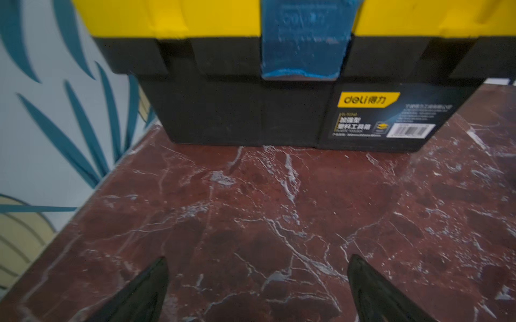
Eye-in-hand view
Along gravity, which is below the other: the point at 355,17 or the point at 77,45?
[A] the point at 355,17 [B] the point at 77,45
B
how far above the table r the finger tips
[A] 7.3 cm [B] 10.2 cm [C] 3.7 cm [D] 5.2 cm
A
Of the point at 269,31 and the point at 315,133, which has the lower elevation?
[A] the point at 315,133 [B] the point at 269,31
A
